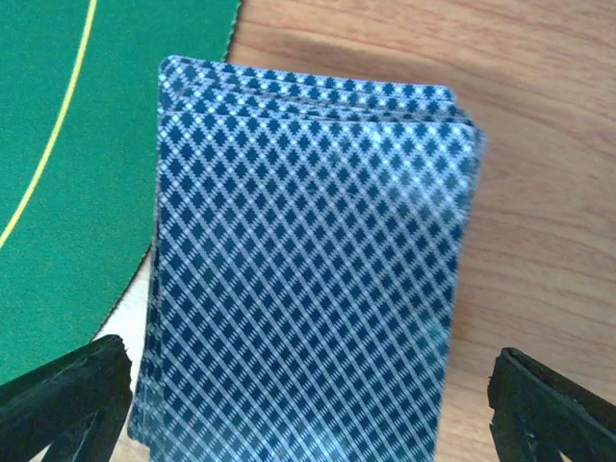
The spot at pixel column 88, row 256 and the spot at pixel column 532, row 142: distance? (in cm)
It's about 12.6 cm.
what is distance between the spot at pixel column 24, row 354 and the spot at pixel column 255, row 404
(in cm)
I get 7.9 cm.
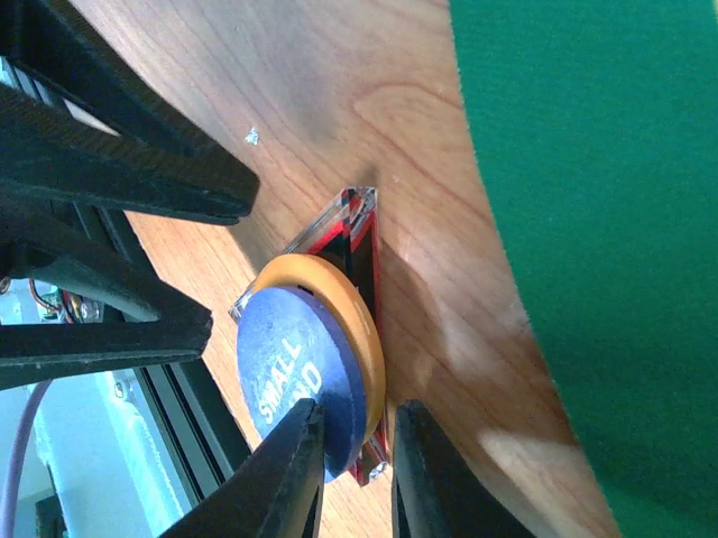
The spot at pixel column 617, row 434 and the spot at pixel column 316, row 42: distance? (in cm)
It's about 10.4 cm.
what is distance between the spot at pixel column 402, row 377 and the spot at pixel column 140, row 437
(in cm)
I get 20.9 cm.
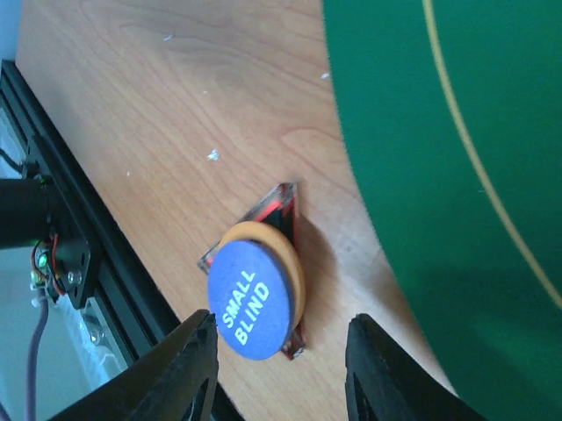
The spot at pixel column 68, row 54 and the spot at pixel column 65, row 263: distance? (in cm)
It's about 18.8 cm.
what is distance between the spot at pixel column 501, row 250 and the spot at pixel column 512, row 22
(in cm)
I get 5.8 cm.
